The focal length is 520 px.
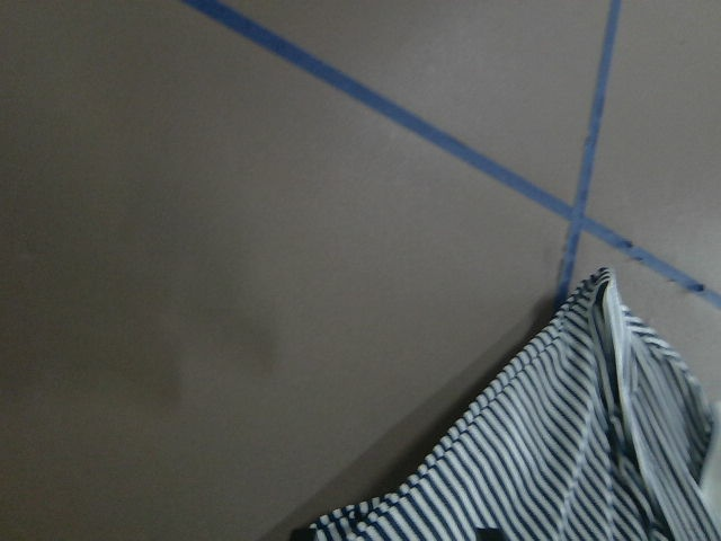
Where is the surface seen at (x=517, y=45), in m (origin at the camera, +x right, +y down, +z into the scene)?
(0.096, -0.139, 0.320)

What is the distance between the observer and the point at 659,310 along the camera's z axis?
351 millimetres

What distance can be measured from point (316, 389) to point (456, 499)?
8.6 cm

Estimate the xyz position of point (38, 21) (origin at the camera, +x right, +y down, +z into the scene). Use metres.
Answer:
(-0.129, -0.100, 0.208)

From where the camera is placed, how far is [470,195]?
293 mm

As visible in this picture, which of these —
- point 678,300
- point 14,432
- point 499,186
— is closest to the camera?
point 14,432

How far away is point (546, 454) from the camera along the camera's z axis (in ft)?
0.913

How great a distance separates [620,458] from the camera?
0.303 meters

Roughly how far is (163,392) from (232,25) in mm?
166

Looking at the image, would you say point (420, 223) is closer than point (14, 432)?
No

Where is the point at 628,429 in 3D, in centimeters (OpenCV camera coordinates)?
(15.4, 9.0, 30.1)

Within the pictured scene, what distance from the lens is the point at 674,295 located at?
0.360 meters

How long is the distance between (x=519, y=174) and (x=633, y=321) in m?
0.116

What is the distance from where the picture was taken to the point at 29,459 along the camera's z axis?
0.193m

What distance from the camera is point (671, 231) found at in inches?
14.41

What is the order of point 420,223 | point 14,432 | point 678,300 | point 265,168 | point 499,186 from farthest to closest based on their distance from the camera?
point 678,300, point 499,186, point 420,223, point 265,168, point 14,432

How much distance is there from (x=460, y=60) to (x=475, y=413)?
0.195 meters

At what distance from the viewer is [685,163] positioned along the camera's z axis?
0.381m

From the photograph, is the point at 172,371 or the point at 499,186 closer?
the point at 172,371

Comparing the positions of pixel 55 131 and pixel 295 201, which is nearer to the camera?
pixel 55 131

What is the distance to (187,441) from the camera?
217 millimetres

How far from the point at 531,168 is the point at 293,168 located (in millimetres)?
150

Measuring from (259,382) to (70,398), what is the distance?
74mm
